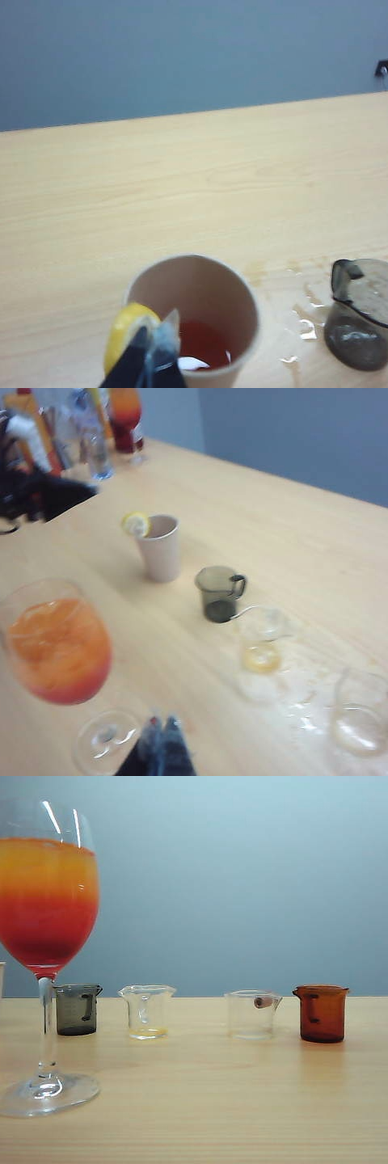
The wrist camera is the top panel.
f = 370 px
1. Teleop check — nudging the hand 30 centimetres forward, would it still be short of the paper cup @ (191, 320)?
no
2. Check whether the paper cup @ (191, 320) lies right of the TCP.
yes
